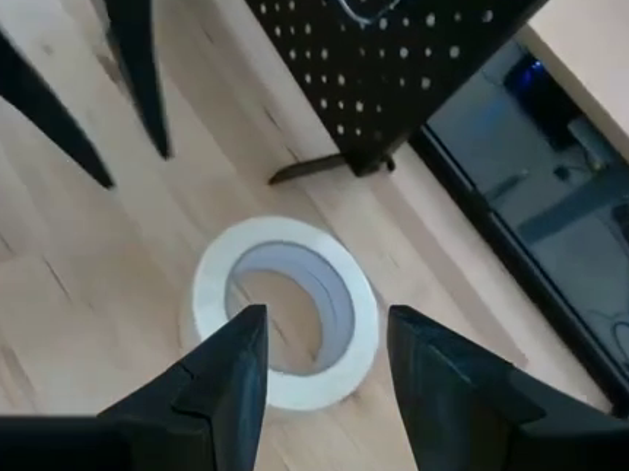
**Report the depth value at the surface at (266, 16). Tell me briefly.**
397 mm from the camera.

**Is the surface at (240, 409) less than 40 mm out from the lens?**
no

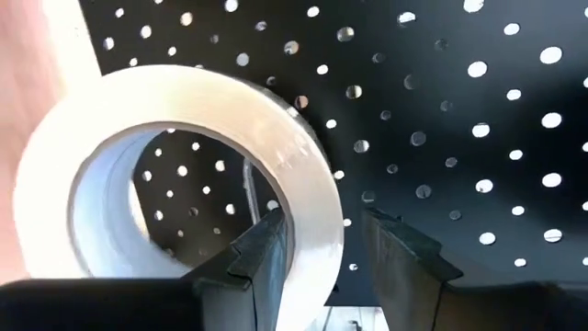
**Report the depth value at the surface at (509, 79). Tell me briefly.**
117 mm from the camera.

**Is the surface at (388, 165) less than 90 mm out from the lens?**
no

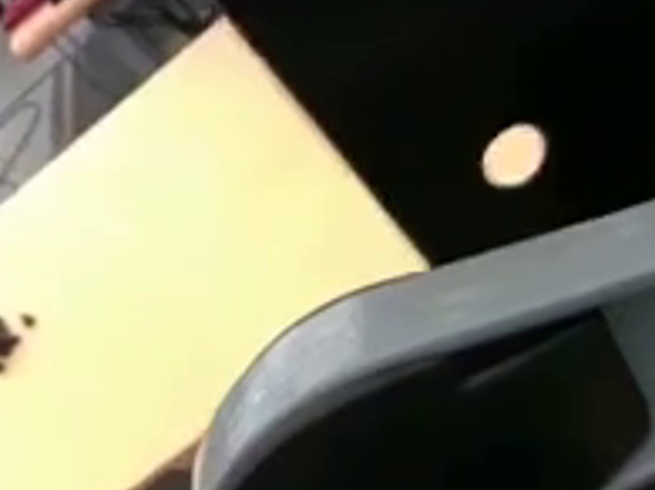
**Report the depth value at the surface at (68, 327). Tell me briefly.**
1058 mm from the camera.

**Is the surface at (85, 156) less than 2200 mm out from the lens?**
yes

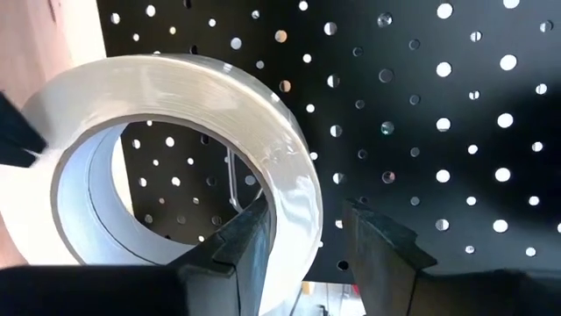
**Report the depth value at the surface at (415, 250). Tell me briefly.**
65 mm from the camera.

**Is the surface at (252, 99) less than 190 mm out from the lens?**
yes

